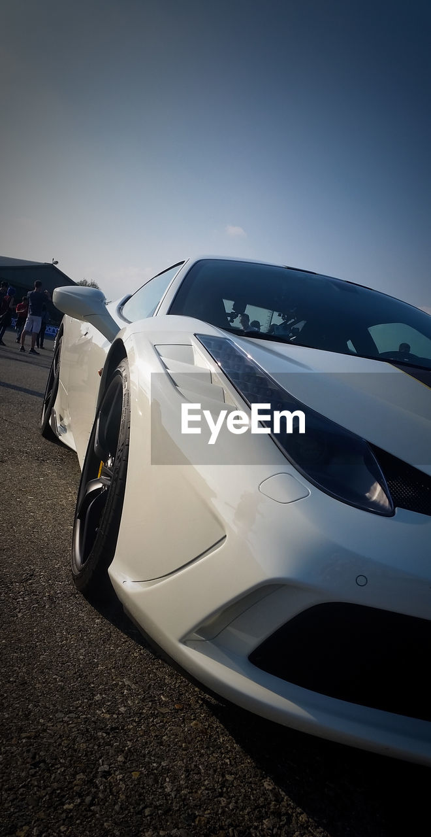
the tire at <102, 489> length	0.73 metres
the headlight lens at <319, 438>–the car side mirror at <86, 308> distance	1.44 metres
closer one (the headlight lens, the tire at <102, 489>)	the headlight lens
